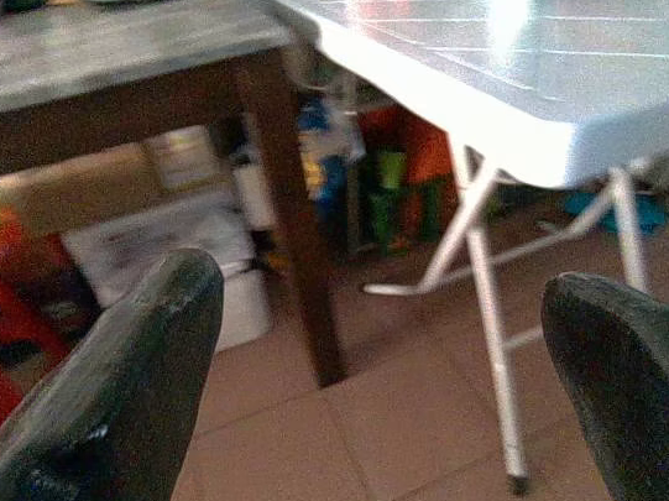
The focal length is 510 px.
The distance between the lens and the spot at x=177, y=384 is 7.6 centimetres.
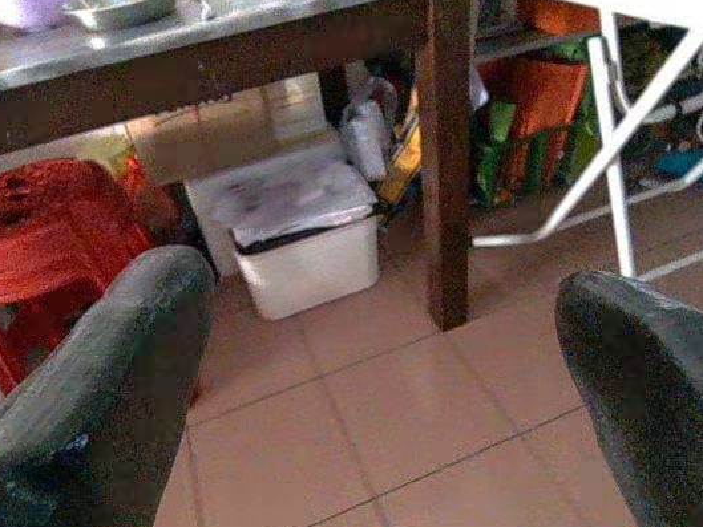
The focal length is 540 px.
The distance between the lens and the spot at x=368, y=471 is 93.9 centimetres.
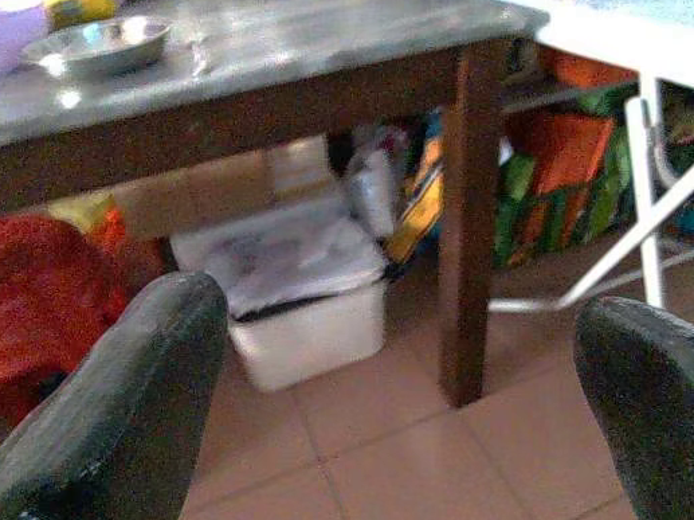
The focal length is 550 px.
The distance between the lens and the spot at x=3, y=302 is 73.2 centimetres.
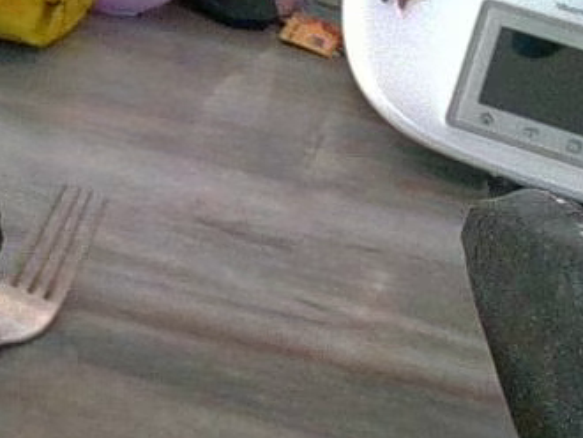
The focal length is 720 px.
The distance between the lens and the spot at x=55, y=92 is 37.1 centimetres.
